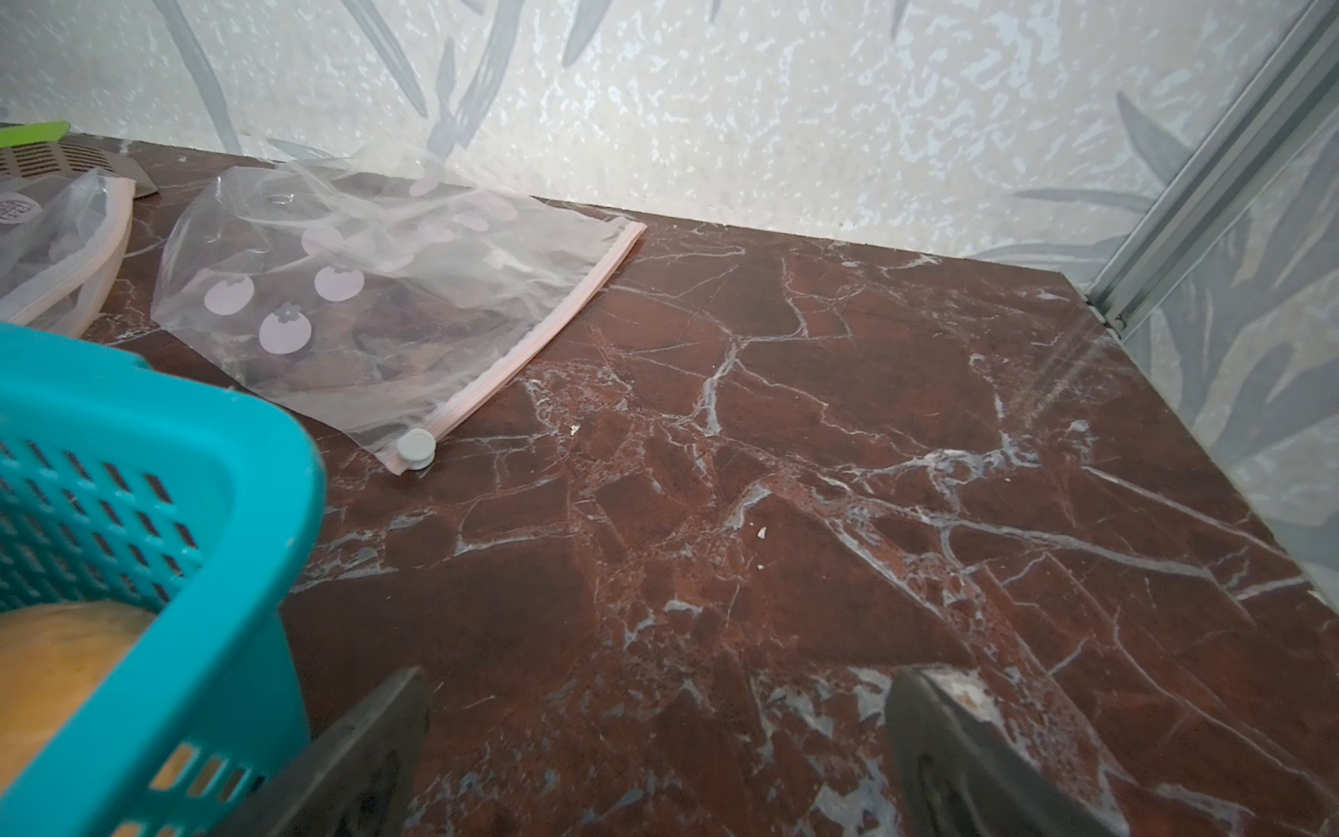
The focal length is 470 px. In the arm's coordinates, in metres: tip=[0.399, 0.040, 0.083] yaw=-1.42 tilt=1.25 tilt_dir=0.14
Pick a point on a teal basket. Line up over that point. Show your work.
Teal basket: at (164, 478)
Going straight down, the gripper lands at: (644, 775)
Gap right in the image ≈ -0.109 m
Gap up in the image ≈ 0.033 m
Image right, in the arm's axes = (cos(yaw), sin(yaw)) = (cos(-1.42), sin(-1.42)) = (0.150, -0.989)
Image up, in the arm's axes = (-sin(yaw), cos(yaw)) = (0.989, 0.150)
Move = gap right · image right + gap up · image up = -0.109 · (0.150, -0.989) + 0.033 · (0.989, 0.150) = (0.016, 0.113) m
Goal = tip + move = (0.399, 0.040) + (0.016, 0.113) = (0.415, 0.153) m
Distance to move = √(0.016² + 0.113²) = 0.114 m
Lined up before the move (within 0.02 m)? 0.114 ≥ 0.02, so no
